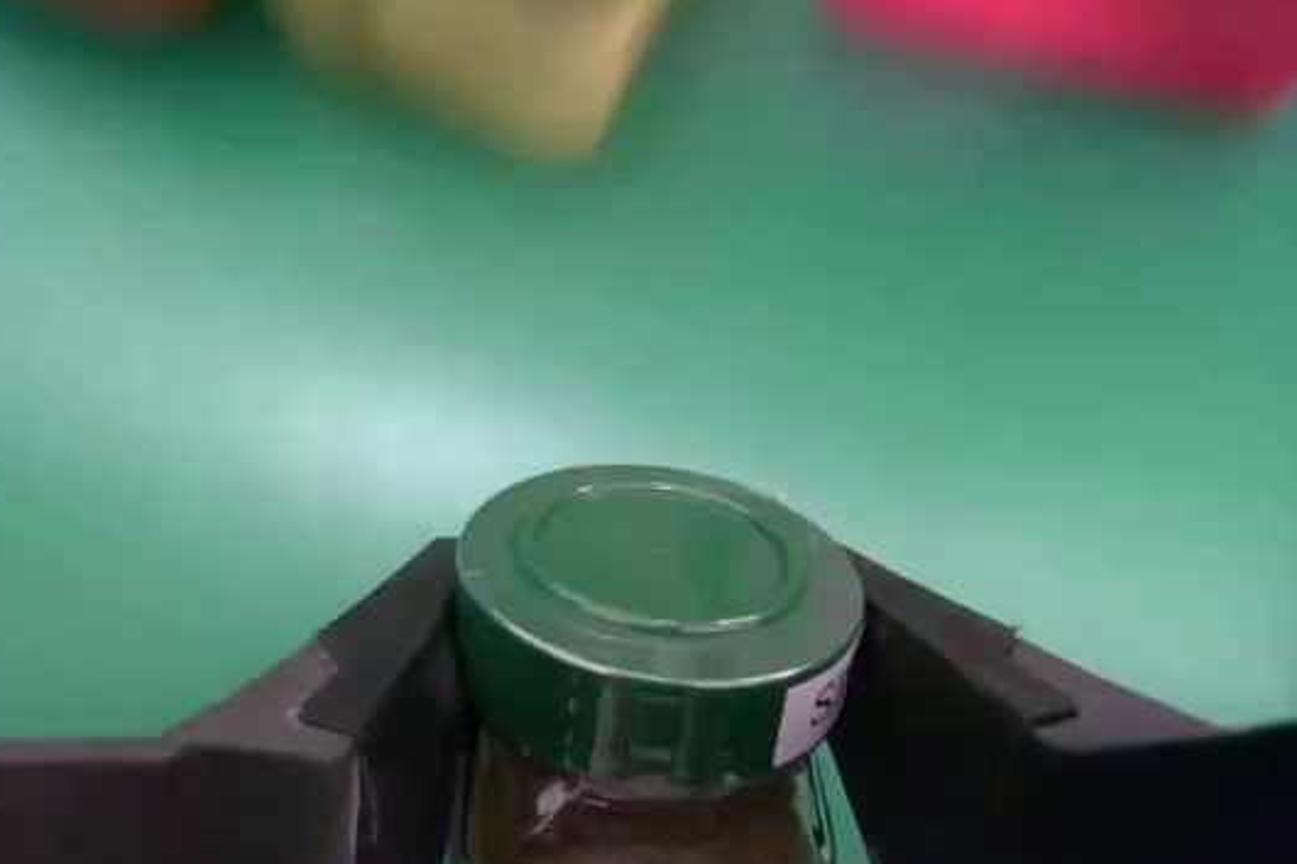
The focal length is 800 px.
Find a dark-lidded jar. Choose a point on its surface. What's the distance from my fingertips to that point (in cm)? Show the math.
Where the fingertips would meet: at (643, 569), depth ≈ 10.9 cm
Dark-lidded jar: at (659, 618), depth ≈ 8.0 cm
Ahead = object depth − fingertip depth = 8.0 − 10.9 = -2.9 cm
Right of the fingertips ≈ -0.1 cm
Down from the fingertips ≈ 0.0 cm
Distance = √(ahead² + right² + down²) = √((-2.9)² + (-0.1)² + 0.0²) = 2.9 cm
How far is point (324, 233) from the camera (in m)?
0.240
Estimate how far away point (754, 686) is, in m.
0.073
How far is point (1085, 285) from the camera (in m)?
0.255
